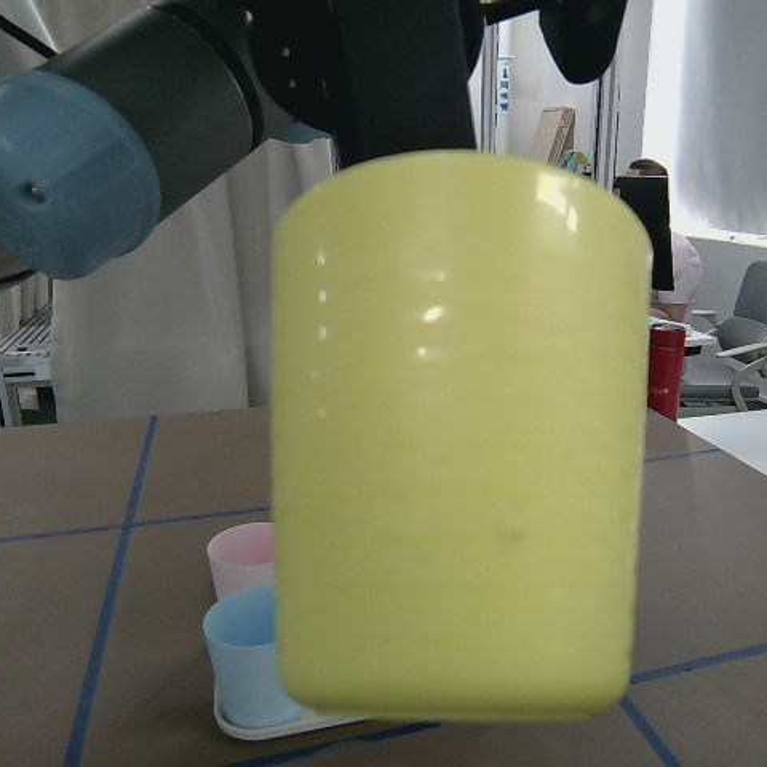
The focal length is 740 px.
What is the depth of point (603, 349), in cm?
12.1
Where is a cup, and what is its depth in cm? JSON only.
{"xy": [254, 702], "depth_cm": 52.4}
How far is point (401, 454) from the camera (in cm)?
10.9
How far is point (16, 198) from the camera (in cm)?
30.6
